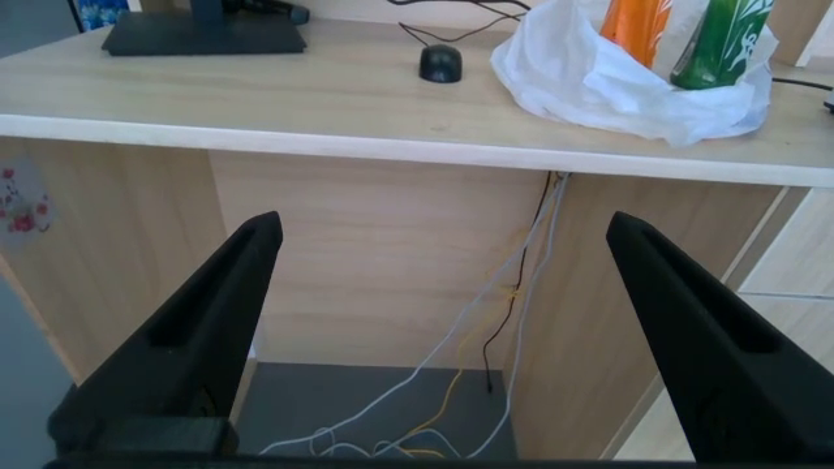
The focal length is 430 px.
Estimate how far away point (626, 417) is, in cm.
64.5
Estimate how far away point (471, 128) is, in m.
0.381
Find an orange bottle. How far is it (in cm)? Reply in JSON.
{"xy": [632, 26], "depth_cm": 44.0}
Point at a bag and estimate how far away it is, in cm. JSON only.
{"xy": [575, 78], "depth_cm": 36.9}
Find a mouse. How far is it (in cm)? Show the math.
Location: (441, 60)
Edge pixels: (420, 63), (461, 63)
Apparent span = 461 - 420 = 41 px
Physical span ≈ 4.9 cm
Distance from the camera = focal length * physical span / apparent span = 430 * 4.9 / 41 = 51.4 cm
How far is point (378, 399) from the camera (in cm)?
119.8
